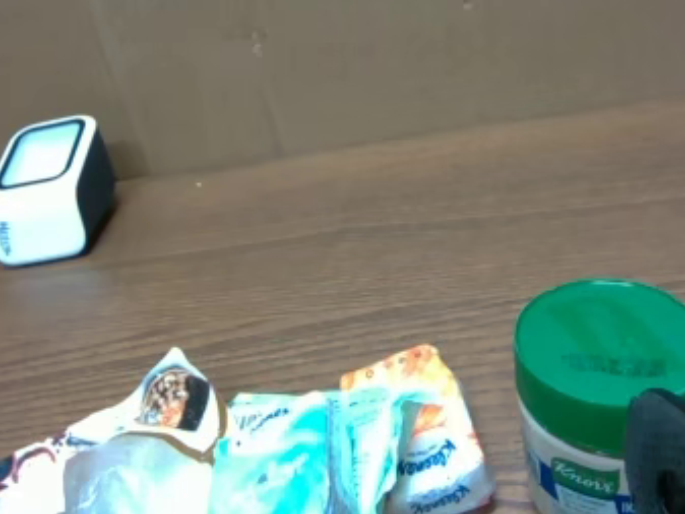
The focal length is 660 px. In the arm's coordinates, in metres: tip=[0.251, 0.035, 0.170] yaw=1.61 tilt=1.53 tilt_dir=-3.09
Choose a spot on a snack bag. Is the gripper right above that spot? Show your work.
Snack bag: at (446, 486)
Where the gripper would land: below the picture
Gap right in the picture ≈ 0.017 m
Gap up in the picture ≈ 0.111 m
Picture right, in the arm's axes = (cos(yaw), sin(yaw)) = (cos(1.61), sin(1.61)) = (-0.039, 0.999)
Picture up, in the arm's axes = (-sin(yaw), cos(yaw)) = (-0.999, -0.039)
Move = gap right × picture right + gap up × picture up = 0.017 × (-0.039, 0.999) + 0.111 × (-0.999, -0.039) = (-0.112, 0.013) m
Goal = tip + move = (0.251, 0.035) + (-0.112, 0.013) = (0.139, 0.048) m
Distance to move = √((-0.112)² + 0.013²) = 0.113 m
Lined up (within 0.02 m)? 0.113 ≥ 0.02, so no
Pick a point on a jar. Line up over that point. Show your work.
Jar: at (612, 340)
Where the gripper would land: below the picture
Gap right in the picture ≈ 0.083 m
Gap up in the picture ≈ 0.111 m
Picture right, in the arm's axes = (cos(yaw), sin(yaw)) = (cos(1.61), sin(1.61)) = (-0.039, 0.999)
Picture up, in the arm's axes = (-sin(yaw), cos(yaw)) = (-0.999, -0.039)
Move = gap right × picture right + gap up × picture up = 0.083 × (-0.039, 0.999) + 0.111 × (-0.999, -0.039) = (-0.114, 0.079) m
Goal = tip + move = (0.251, 0.035) + (-0.114, 0.079) = (0.137, 0.114) m
Distance to move = √((-0.114)² + 0.079²) = 0.139 m
Lined up already (within 0.02 m)? 0.139 ≥ 0.02, so no
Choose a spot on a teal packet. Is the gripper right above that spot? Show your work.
Teal packet: at (305, 456)
Where the gripper would land: below the picture
Gap right in the picture ≈ -0.028 m
Gap up in the picture ≈ 0.091 m
Picture right, in the arm's axes = (cos(yaw), sin(yaw)) = (cos(1.61), sin(1.61)) = (-0.039, 0.999)
Picture up, in the arm's axes = (-sin(yaw), cos(yaw)) = (-0.999, -0.039)
Move = gap right × picture right + gap up × picture up = -0.028 × (-0.039, 0.999) + 0.091 × (-0.999, -0.039) = (-0.090, -0.032) m
Goal = tip + move = (0.251, 0.035) + (-0.090, -0.032) = (0.161, 0.003) m
Distance to move = √((-0.090)² + (-0.032)²) = 0.096 m
Lined up (within 0.02 m)? 0.096 ≥ 0.02, so no
